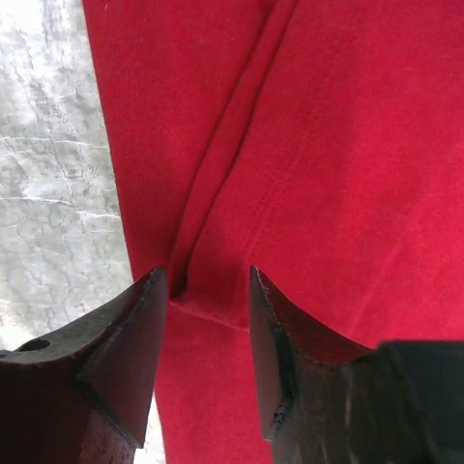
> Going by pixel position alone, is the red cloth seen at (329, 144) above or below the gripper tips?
above
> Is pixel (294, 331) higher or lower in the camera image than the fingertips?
lower
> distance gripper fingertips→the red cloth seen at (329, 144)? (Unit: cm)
7.2 cm
